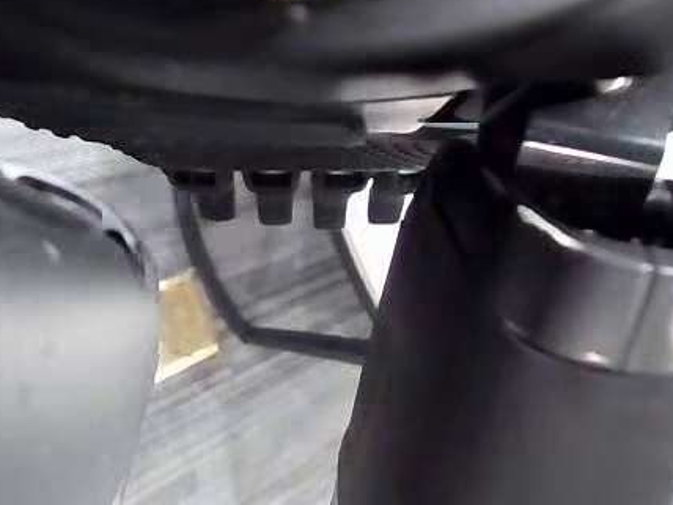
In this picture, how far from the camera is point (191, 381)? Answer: 64.9 centimetres
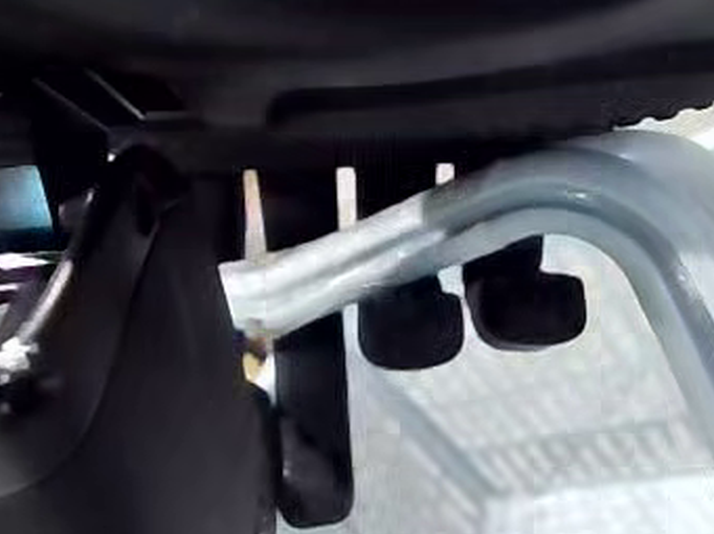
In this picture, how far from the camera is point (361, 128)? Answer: 6.9 centimetres
